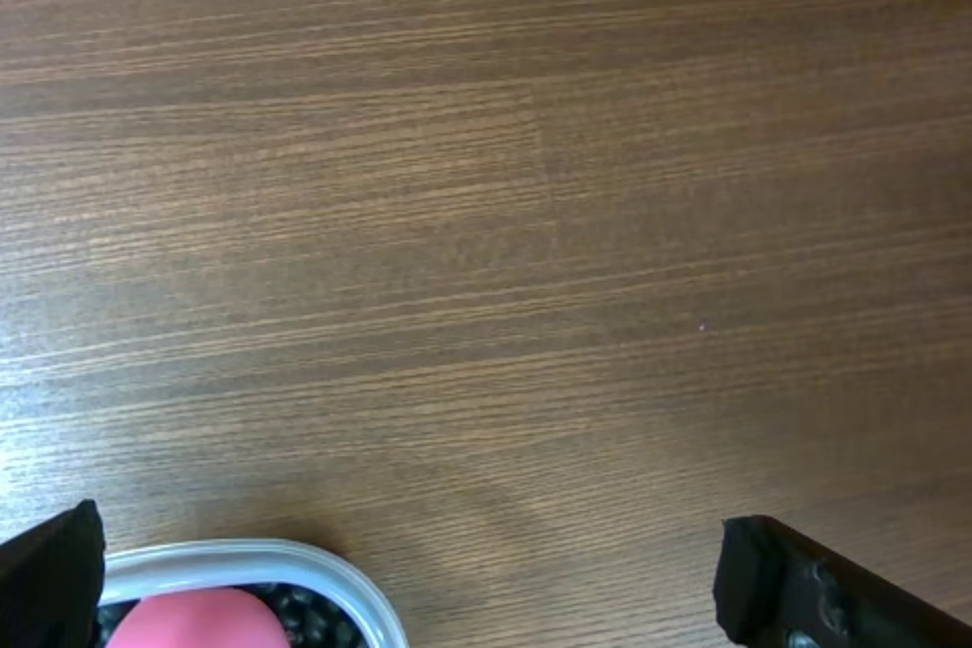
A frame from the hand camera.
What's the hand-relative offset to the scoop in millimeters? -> 70 mm to the left, 105 mm down and 67 mm forward, relative to the hand.
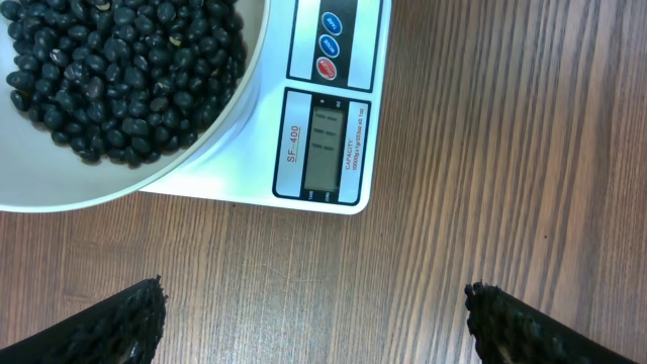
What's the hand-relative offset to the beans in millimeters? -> 102 mm to the left, 51 mm up and 102 mm forward, relative to the hand.
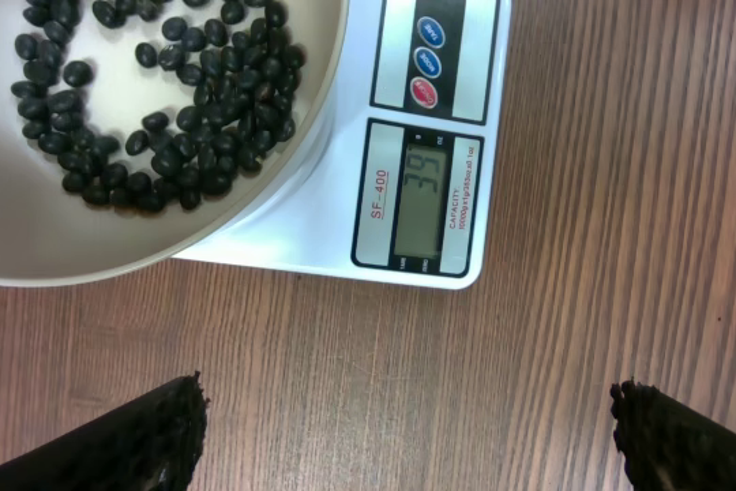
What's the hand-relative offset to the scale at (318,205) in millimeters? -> 45 mm to the left, 2 mm up and 115 mm forward, relative to the hand.
